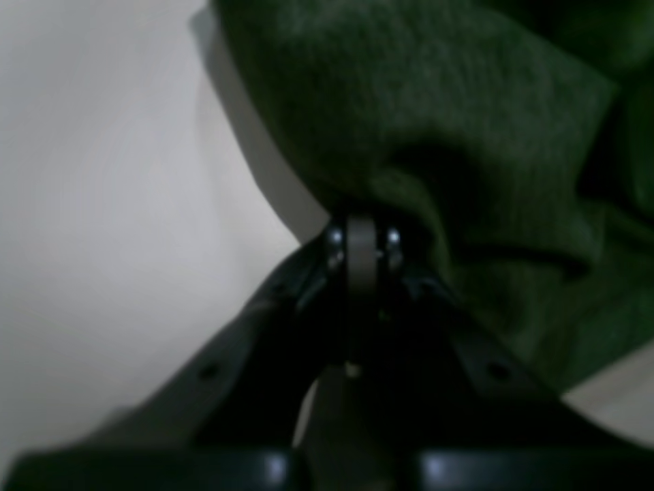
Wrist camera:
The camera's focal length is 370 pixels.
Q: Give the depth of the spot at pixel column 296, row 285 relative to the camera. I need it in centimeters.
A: About 8.9 cm.
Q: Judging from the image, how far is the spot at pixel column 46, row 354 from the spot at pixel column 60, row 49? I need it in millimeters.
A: About 83 mm.
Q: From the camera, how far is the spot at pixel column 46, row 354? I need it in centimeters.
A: About 10.2 cm.
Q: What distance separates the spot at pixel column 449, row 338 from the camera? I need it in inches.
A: About 2.7 in.
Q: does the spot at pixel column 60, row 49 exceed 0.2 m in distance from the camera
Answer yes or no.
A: No.
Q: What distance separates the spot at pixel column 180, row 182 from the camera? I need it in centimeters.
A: About 11.2 cm.
